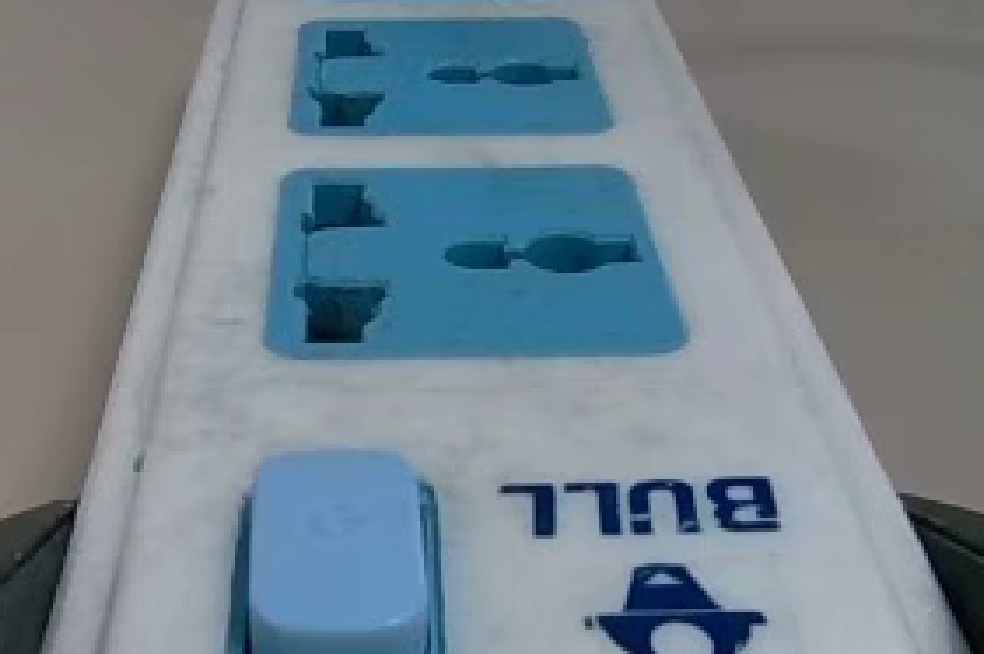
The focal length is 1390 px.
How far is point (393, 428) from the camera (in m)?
0.10
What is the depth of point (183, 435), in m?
0.10
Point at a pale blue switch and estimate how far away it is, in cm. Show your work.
Location: (337, 533)
Opposite edges: (246, 566), (428, 566)
Apparent size = 428 - 246 = 182 px
Actual size ~ 1.0 cm
Depth = focal length * actual size / apparent size = 1390 * 1.0 / 182 = 7.6 cm
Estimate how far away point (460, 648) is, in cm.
7.8
